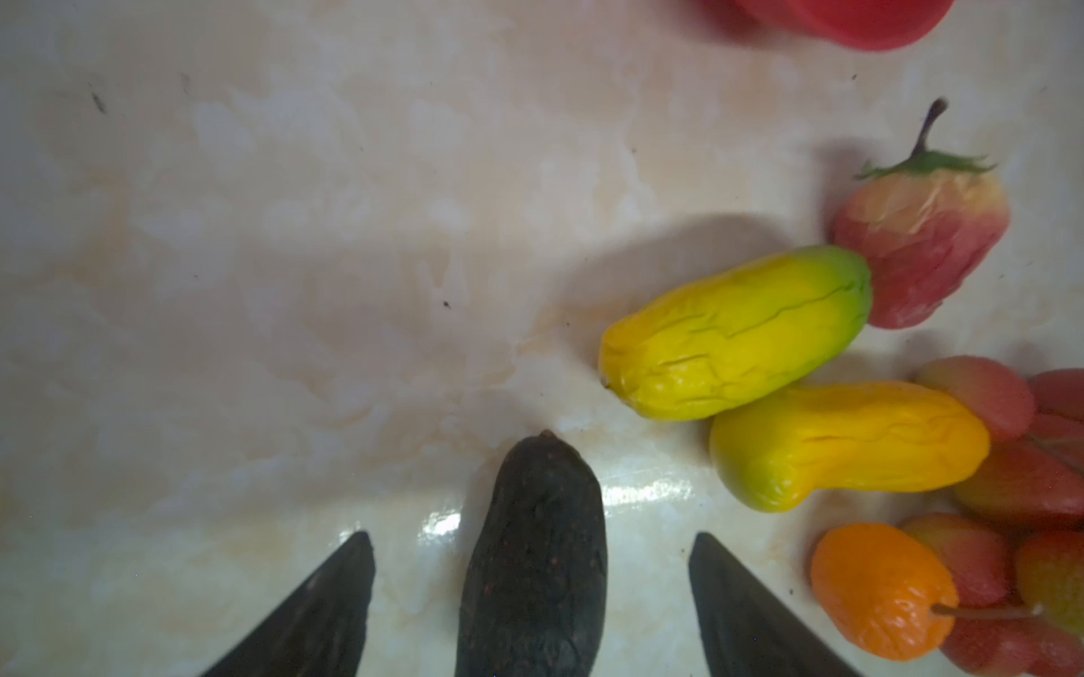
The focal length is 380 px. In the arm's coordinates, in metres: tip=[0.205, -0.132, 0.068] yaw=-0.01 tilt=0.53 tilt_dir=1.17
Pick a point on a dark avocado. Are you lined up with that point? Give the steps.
Dark avocado: pixel (534, 590)
Going straight down, the gripper lands at: (503, 499)
Gap right in the image: about 0.006 m
Gap up in the image: about -0.020 m
Image right, in the arm's axes = (cos(yaw), sin(yaw)) = (cos(-0.01), sin(-0.01)) = (1.000, -0.010)
Image up, in the arm's axes = (-sin(yaw), cos(yaw)) = (0.010, 1.000)
Move = gap right * image right + gap up * image up = 0.006 * (1.000, -0.010) + (-0.020) * (0.010, 1.000) = (0.006, -0.020) m
Goal = tip + move = (0.205, -0.132) + (0.006, -0.020) = (0.211, -0.152) m
Distance to move = sqrt(0.006^2 + (-0.020)^2) = 0.021 m
Lined up (within 0.02 m)? 0.021 >= 0.02, so no
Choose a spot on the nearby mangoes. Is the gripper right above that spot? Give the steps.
Nearby mangoes: pixel (732, 334)
Going straight down, the gripper lands at: (503, 499)
Gap right in the image: about 0.070 m
Gap up in the image: about 0.053 m
Image right, in the arm's axes = (cos(yaw), sin(yaw)) = (cos(-0.01), sin(-0.01)) = (1.000, -0.010)
Image up, in the arm's axes = (-sin(yaw), cos(yaw)) = (0.010, 1.000)
Move = gap right * image right + gap up * image up = 0.070 * (1.000, -0.010) + 0.053 * (0.010, 1.000) = (0.071, 0.052) m
Goal = tip + move = (0.205, -0.132) + (0.071, 0.052) = (0.276, -0.080) m
Distance to move = sqrt(0.071^2 + 0.052^2) = 0.088 m
Lined up (within 0.02 m)? 0.088 >= 0.02, so no
